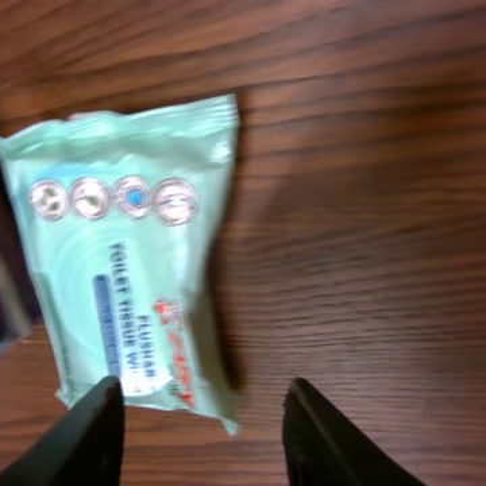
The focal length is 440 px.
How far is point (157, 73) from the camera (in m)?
0.150
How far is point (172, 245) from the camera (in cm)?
13.8
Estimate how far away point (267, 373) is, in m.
0.181
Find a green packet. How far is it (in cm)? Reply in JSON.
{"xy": [119, 177], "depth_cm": 13.3}
